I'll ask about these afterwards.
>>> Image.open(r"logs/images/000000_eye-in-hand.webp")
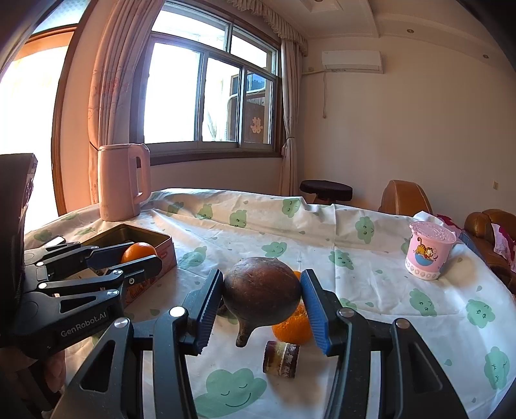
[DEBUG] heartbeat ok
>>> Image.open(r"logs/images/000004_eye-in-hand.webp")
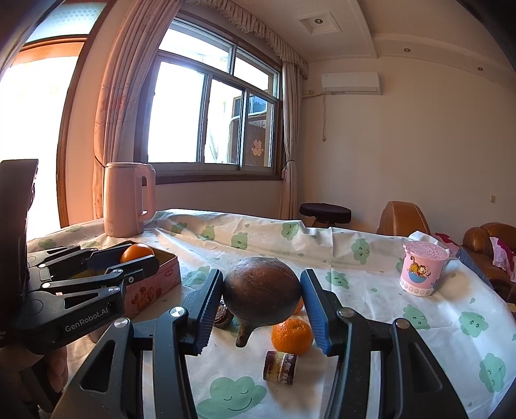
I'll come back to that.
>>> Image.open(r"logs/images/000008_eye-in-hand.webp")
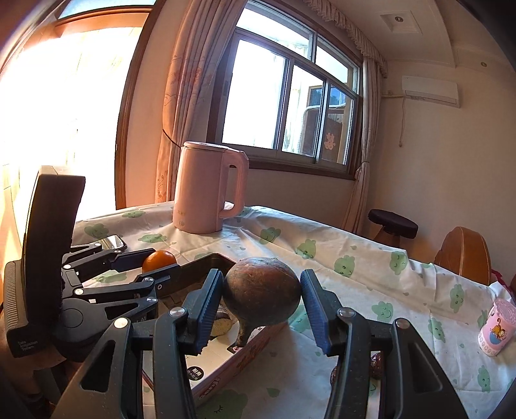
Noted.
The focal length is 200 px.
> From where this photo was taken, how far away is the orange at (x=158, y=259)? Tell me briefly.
Looks like 17 cm.
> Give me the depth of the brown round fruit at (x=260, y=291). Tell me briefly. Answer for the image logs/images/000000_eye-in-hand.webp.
Close to 10 cm.
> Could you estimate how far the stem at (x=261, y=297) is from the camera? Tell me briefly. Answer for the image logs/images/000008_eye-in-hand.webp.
It's 10 cm away.
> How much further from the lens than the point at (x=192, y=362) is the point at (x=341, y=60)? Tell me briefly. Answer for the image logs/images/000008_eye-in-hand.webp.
Estimated 147 cm.
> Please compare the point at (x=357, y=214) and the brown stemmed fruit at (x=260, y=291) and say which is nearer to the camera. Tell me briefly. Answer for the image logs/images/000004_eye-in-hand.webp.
The brown stemmed fruit at (x=260, y=291) sits closer.
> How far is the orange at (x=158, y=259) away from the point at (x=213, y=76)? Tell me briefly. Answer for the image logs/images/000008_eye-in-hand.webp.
Just about 112 cm.
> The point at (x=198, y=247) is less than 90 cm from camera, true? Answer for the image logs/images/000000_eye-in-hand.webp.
Yes.
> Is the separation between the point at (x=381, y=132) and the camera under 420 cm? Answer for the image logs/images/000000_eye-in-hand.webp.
Yes.
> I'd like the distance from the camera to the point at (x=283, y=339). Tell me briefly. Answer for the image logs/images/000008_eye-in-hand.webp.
The camera is 22 cm from the point at (x=283, y=339).
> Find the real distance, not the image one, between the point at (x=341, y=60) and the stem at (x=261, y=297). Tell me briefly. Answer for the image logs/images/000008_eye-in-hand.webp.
That's roughly 269 cm.
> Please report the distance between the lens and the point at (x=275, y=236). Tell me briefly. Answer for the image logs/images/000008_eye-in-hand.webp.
Approximately 46 cm.
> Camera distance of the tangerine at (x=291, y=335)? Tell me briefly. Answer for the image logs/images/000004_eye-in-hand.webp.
Approximately 18 cm.
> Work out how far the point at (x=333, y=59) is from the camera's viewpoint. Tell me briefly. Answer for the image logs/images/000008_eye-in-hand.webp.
Around 160 cm.
